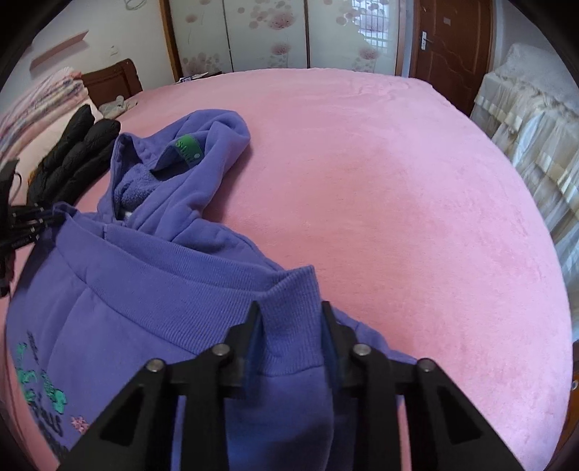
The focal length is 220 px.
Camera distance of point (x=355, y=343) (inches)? Close to 3 in.
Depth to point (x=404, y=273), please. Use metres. Around 0.16 m.
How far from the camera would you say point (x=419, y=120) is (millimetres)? It's 342 mm away.
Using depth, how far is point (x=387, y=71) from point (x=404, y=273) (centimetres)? Looks like 173 cm.
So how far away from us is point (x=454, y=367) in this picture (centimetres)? Roughly 11 cm from the viewpoint.
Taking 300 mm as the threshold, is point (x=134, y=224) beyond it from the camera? no
